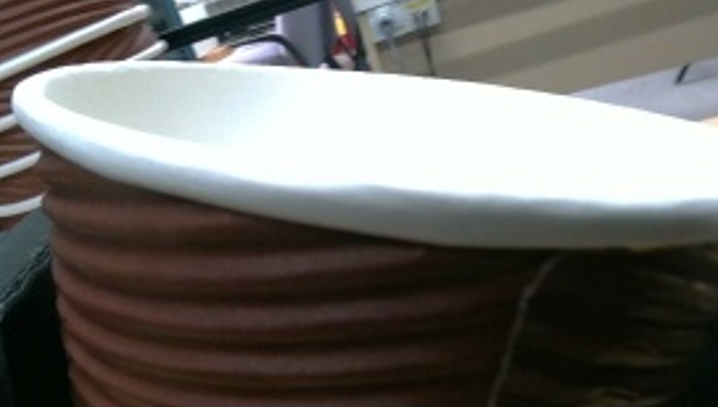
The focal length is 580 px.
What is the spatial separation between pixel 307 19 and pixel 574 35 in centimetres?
223.2

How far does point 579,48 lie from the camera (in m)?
1.460

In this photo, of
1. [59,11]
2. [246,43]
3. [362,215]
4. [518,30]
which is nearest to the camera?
[362,215]

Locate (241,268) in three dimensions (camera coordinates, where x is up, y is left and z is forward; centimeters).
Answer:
(-0.6, 1.0, 4.8)

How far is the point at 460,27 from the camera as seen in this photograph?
1.450 metres

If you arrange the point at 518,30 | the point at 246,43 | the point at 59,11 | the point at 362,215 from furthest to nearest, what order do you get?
the point at 246,43 > the point at 518,30 > the point at 59,11 > the point at 362,215

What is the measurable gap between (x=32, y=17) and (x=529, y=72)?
1.455 m

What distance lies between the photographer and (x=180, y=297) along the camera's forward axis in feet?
0.167

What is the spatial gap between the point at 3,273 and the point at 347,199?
1.95 inches

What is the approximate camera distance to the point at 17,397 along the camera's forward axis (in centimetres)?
6.5

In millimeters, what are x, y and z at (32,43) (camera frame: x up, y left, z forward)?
(49, 99, 164)

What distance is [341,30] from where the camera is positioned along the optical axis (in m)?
3.778

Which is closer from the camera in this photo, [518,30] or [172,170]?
[172,170]

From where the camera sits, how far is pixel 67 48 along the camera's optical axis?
0.556 ft

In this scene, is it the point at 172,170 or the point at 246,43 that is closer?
the point at 172,170

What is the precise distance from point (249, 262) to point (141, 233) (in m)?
0.011

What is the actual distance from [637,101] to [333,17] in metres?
2.120

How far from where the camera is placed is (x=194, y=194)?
0.047 meters

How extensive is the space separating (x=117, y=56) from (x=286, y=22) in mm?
3291

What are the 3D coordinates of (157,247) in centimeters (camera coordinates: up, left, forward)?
(-0.4, 1.8, 5.0)

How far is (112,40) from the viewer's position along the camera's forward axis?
0.594 ft

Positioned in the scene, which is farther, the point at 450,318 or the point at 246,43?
the point at 246,43

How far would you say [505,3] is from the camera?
55.92 inches
